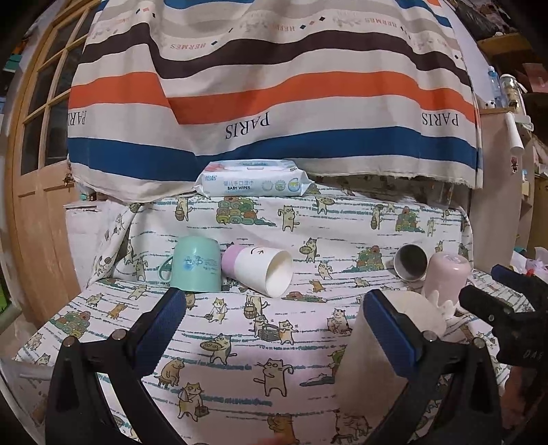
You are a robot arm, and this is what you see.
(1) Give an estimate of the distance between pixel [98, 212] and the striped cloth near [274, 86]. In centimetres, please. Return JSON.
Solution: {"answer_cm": 48.6}
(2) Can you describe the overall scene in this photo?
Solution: Several cups and a pack of wipes are spread over a surface covered in a pale fabric printed with cartoon cats. A striped cloth hangs behind them, with a wooden door on the left and cluttered shelves on the right. Dark gripper jaws reach in from the bottom of the view.
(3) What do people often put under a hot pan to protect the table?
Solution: A trivet or heat mat
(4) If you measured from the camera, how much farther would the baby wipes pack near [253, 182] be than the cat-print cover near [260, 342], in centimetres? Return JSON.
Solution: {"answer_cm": 14.4}
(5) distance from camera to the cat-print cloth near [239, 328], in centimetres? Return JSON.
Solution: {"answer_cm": 25.0}
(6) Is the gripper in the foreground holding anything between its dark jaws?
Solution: No, the dark jaws are open and not gripping anything.
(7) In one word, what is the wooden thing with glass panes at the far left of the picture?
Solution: Door
